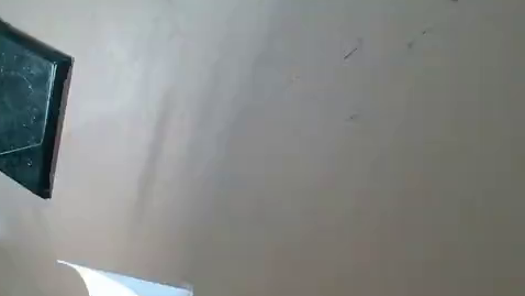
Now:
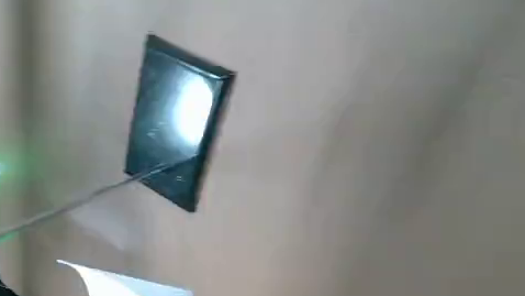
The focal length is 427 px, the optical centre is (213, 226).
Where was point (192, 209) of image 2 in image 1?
[47, 196]
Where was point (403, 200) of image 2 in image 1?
[222, 182]
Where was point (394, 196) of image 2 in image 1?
[215, 177]
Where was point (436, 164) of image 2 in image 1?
[245, 146]
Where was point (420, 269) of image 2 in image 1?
[242, 248]
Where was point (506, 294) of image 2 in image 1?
[313, 269]
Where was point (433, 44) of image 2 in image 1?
[230, 32]
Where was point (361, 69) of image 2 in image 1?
[176, 55]
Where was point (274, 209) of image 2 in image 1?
[117, 193]
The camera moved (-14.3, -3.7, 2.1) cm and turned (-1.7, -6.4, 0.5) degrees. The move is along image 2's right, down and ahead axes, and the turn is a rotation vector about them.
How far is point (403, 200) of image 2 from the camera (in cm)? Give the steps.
Match in image 1: (222, 182)
Lens distortion: small
With the camera's turn undone = (222, 182) rotated by (1.7, 6.4, -0.5) degrees = (270, 168)
Parallax in x = 270 - 403 = -133 px
Pixels from centre = 270 - 213 = 57 px
Depth = (focal length * move right - pixels from centre * move ahead) / parallax = (427 * (-14.3) - 57 * 2.1) / (-133) = (-6106.1 - 119.7) / (-133) = -6225.8 / (-133) = 46.8 cm
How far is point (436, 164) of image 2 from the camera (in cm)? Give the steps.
Match in image 1: (245, 146)
Lens distortion: small
With the camera's turn undone = (245, 146) rotated by (1.7, 6.4, -0.5) degrees = (293, 131)
Parallax in x = 293 - 436 = -143 px
Pixels from centre = 293 - 213 = 80 px
Depth = (focal length * move right - pixels from centre * move ahead) / parallax = (427 * (-14.3) - 80 * 2.1) / (-143) = (-6106.1 - 168) / (-143) = -6274.1 / (-143) = 43.9 cm
